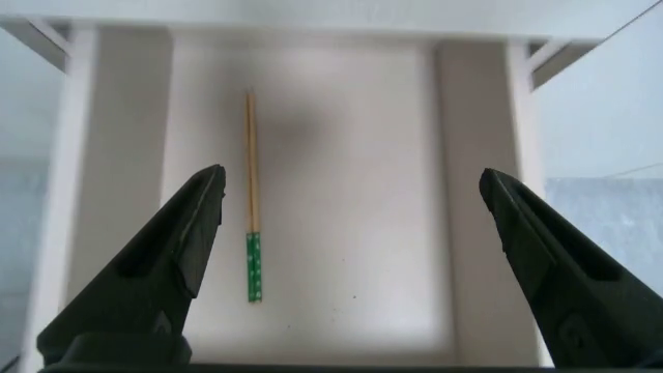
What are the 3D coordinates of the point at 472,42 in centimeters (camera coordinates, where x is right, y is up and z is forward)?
(13.8, 13.8, 32.7)

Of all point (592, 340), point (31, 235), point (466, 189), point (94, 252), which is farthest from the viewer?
point (31, 235)

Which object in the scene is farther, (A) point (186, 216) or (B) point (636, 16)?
(B) point (636, 16)

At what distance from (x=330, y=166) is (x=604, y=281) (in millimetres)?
325

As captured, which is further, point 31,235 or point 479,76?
point 31,235

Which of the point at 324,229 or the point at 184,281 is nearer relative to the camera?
the point at 184,281

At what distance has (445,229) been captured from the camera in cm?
38.7

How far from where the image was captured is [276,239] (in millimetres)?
368

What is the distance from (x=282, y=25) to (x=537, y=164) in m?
0.22

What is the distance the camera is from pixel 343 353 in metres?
0.35

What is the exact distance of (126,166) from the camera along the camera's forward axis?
0.30 meters

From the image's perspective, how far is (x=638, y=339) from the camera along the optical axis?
0.207 feet

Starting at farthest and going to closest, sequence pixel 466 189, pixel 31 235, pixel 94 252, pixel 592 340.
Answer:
pixel 31 235, pixel 466 189, pixel 94 252, pixel 592 340

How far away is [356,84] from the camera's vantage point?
1.364ft

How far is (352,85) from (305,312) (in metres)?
0.27

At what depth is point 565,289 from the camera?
8.0 cm

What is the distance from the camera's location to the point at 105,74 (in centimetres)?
26.3

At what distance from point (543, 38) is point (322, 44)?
0.799 ft

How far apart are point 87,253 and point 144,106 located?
0.500 feet

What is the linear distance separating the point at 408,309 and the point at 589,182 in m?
0.71

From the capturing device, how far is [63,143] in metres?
0.23

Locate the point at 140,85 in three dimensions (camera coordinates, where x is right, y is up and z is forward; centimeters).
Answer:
(-17.9, 9.4, 31.8)

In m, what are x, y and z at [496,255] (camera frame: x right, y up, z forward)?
(0.148, -0.062, 0.300)
